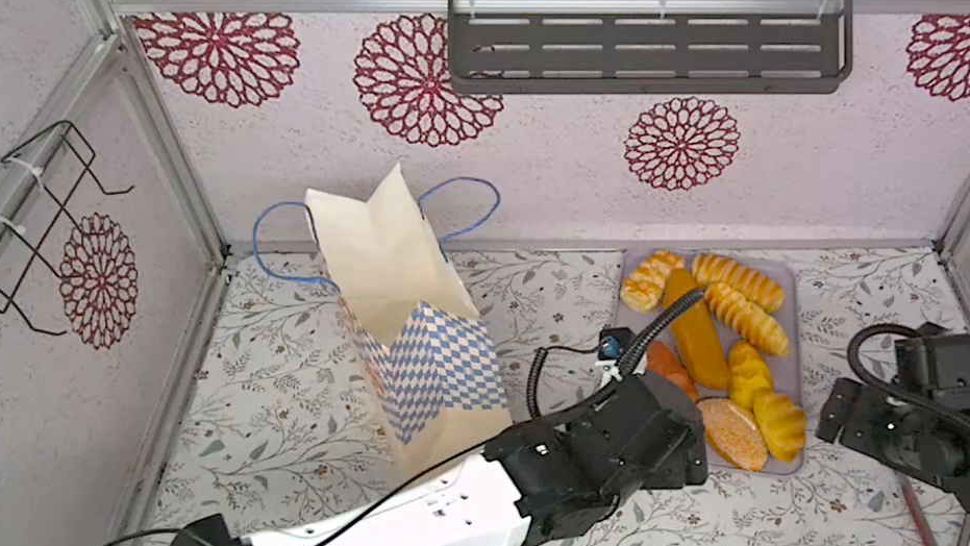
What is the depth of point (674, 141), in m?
1.147
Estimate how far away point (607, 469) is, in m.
0.577
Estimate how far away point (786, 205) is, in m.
1.248
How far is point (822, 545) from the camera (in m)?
0.924
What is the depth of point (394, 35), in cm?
100.9
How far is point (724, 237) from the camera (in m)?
1.288
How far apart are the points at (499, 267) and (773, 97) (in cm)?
47.4
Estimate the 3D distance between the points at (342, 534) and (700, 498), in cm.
59.5
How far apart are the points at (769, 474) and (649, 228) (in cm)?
46.8
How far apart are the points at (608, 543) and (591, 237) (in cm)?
53.4
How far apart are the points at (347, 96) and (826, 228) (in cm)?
78.0
